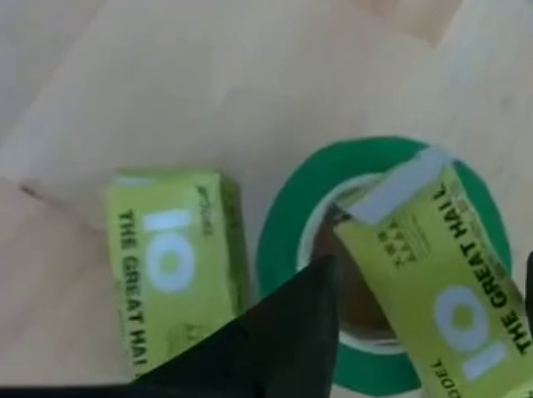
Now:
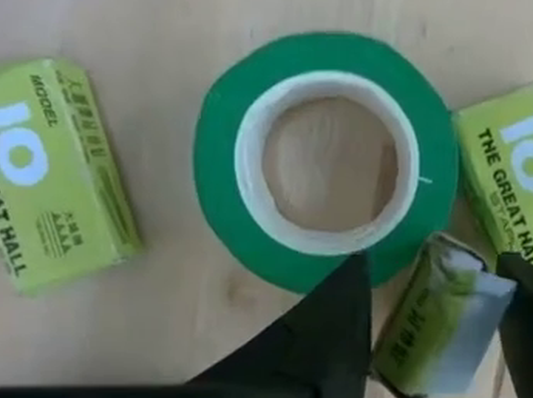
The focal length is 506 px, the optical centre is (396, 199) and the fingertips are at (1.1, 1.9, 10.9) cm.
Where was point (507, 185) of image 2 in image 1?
out of view
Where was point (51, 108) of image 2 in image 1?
[209, 220]
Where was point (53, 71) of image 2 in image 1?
[218, 185]
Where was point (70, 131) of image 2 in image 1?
[222, 246]
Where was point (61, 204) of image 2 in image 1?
[197, 316]
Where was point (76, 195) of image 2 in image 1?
[213, 311]
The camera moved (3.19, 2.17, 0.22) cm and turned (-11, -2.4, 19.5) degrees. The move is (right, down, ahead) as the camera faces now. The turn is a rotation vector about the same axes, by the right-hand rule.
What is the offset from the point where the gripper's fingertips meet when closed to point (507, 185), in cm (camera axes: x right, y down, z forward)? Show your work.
Same point in image 1: out of view, so can't triangulate
Depth by eye ≈ 13.0 cm
Right of the camera = (x − centre x) × depth / focal length = (507 − 396) × 13.0 / 506 = 2.9 cm
Down from the camera = (y − centre y) × depth / focal length = (185 − 199) × 13.0 / 506 = -0.4 cm
Offset = (right, down, depth) − fingertips = (2.9, -0.4, 13.0) − (1.1, 1.9, 10.9) = (1.8, -2.3, 2.1) cm
Between the fingers? no
